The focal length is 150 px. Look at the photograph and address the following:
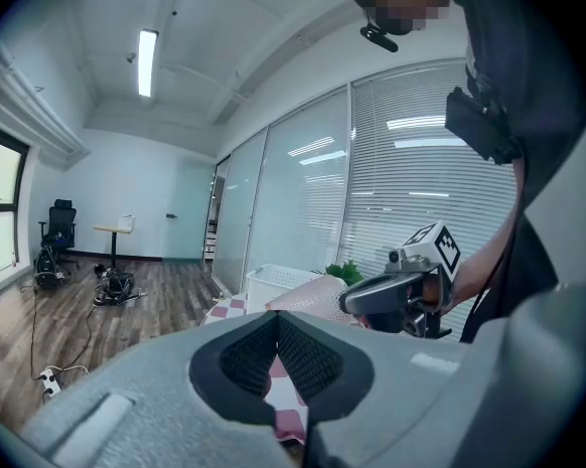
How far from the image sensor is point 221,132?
121.56 inches

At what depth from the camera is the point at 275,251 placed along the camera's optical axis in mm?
1382

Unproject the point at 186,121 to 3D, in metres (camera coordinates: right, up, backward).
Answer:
(-2.303, 2.559, -2.467)

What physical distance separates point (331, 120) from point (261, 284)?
1327 millimetres

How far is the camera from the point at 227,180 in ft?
8.072

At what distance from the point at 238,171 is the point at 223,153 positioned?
1.153 m

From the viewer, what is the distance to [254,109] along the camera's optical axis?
6.821ft

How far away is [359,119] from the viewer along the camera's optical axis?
3.000 feet

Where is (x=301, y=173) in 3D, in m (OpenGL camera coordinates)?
(0.078, 0.517, -1.256)

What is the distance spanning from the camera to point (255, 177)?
1769mm

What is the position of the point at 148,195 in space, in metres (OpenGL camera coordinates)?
(-2.821, 0.781, -2.208)

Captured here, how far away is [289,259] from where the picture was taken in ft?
4.103

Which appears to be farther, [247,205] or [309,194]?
[247,205]

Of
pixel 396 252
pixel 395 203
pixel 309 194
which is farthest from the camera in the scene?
pixel 309 194

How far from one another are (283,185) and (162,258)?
119.25 inches

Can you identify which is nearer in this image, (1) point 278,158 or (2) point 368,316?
(2) point 368,316

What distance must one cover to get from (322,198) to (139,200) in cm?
335.4

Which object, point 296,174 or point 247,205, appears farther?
point 247,205

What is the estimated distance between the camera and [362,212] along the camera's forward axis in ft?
2.893

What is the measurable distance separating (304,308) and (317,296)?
2.2cm

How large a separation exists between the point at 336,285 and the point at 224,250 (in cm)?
232.5

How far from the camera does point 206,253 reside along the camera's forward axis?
3.221 meters

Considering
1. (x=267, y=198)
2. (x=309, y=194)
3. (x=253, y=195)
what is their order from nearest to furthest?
(x=309, y=194) → (x=267, y=198) → (x=253, y=195)
